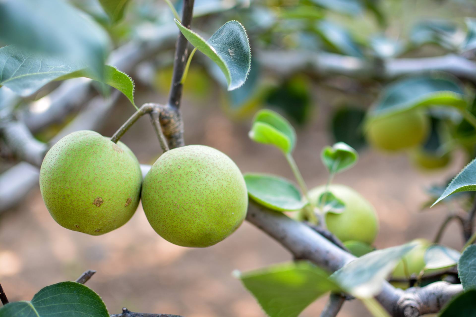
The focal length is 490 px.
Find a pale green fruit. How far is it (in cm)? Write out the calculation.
Position in the image: (194, 196)
Opposite edges: (142, 186), (247, 206)
Size in pixels = √((247 - 142)² + (206 - 186)²) = 107 px
Physical size ≈ 5.7 cm
Depth = focal length · physical size / size in pixels = 490 · 5.7 / 107 = 26.1 cm
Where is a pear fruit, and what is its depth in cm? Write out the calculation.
Position in the image: (90, 183)
Opposite edges: (53, 146), (127, 220)
Size in pixels = √((127 - 53)² + (220 - 146)²) = 105 px
Physical size ≈ 5.4 cm
Depth = focal length · physical size / size in pixels = 490 · 5.4 / 105 = 25.2 cm
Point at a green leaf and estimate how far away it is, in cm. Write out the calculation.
Position in the image: (420, 94)
Opposite edges: (377, 101), (461, 90)
Size in pixels = √((461 - 377)² + (101 - 90)²) = 85 px
Physical size ≈ 8.6 cm
Depth = focal length · physical size / size in pixels = 490 · 8.6 / 85 = 49.6 cm
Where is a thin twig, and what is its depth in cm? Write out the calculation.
Position in the image: (132, 121)
Opposite edges: (111, 140), (152, 103)
Size in pixels = √((152 - 111)² + (140 - 103)²) = 55 px
Physical size ≈ 3.1 cm
Depth = focal length · physical size / size in pixels = 490 · 3.1 / 55 = 27.6 cm
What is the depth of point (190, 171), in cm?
26.0
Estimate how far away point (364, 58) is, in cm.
61.4
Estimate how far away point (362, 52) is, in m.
0.624
